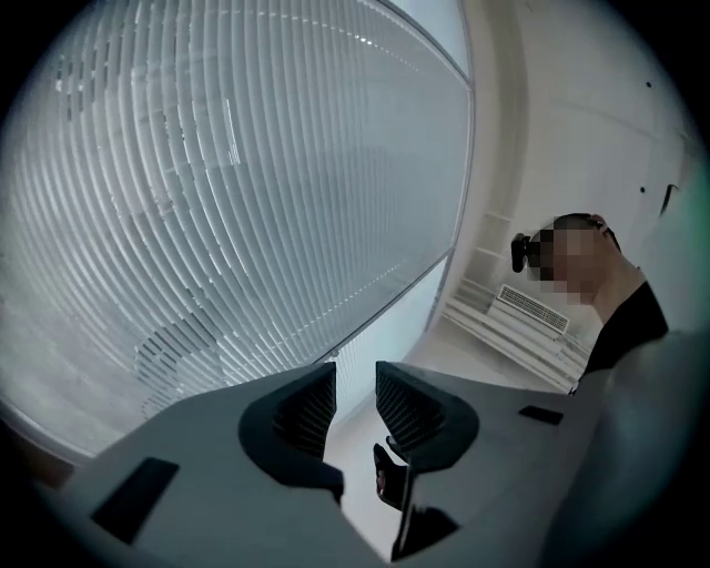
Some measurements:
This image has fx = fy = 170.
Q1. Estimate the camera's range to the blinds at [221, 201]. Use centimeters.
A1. 21.6 cm

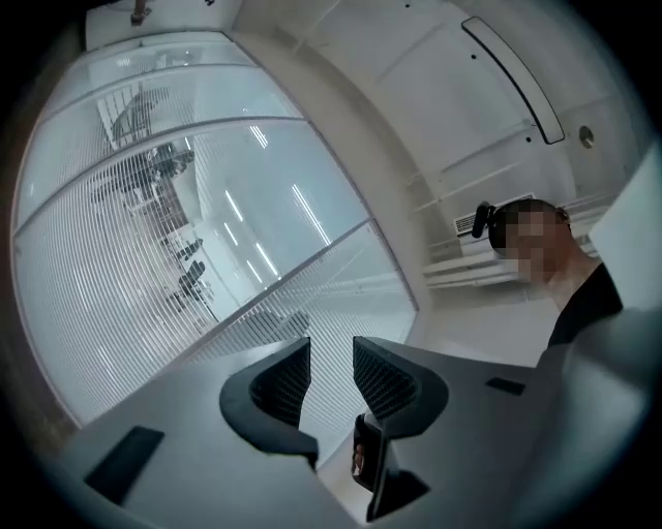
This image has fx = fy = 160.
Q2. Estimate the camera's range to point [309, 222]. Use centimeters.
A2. 93.0 cm

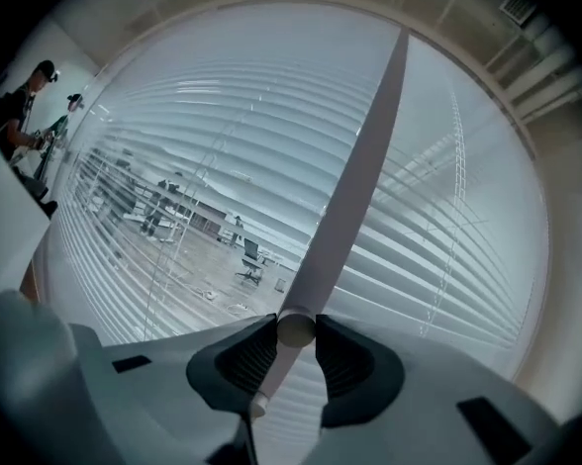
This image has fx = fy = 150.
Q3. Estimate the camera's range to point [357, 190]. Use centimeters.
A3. 11.3 cm

